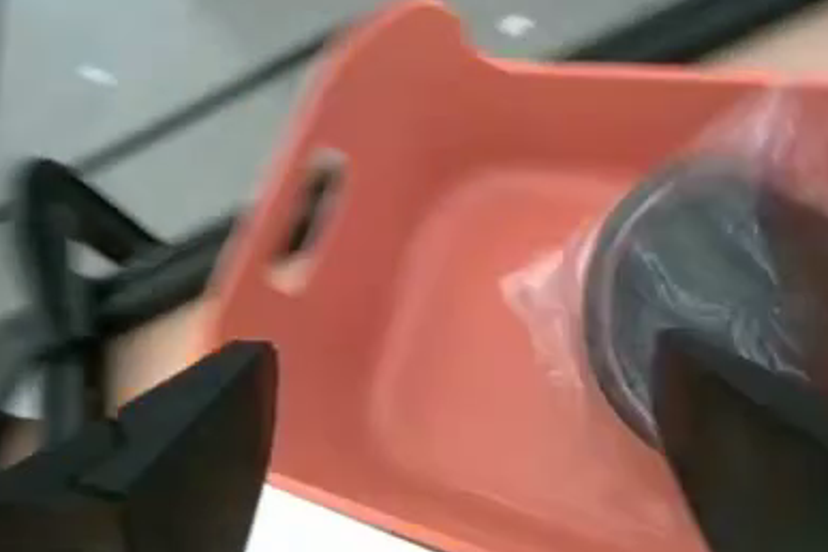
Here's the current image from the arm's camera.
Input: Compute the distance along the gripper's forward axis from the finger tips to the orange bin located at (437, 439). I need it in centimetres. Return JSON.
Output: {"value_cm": 9}
